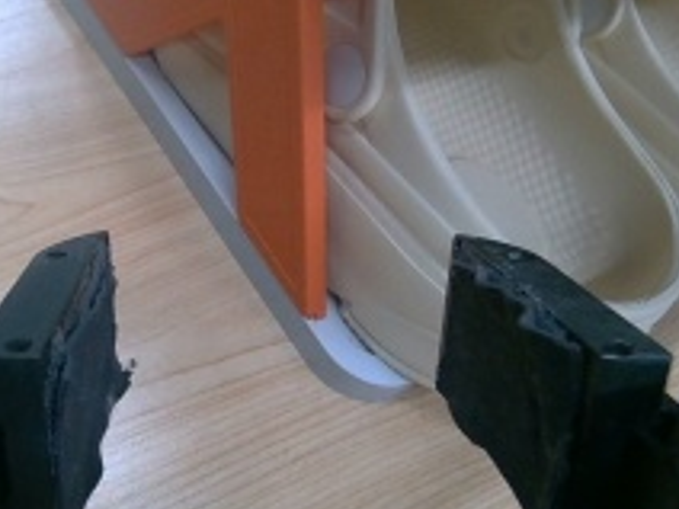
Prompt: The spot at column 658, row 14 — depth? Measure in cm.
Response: 30.1 centimetres

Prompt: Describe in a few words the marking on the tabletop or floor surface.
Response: Light wood grain

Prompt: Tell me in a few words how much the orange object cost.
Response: Can't tell from the photo.

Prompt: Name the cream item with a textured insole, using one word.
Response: Clog

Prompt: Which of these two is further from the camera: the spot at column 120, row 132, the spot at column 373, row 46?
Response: The spot at column 120, row 132

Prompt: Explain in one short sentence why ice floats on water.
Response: Ice floats because it is less dense than liquid water.

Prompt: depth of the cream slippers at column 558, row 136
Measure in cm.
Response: 22.5 centimetres

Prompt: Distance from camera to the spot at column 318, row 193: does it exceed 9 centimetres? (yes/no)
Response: Yes

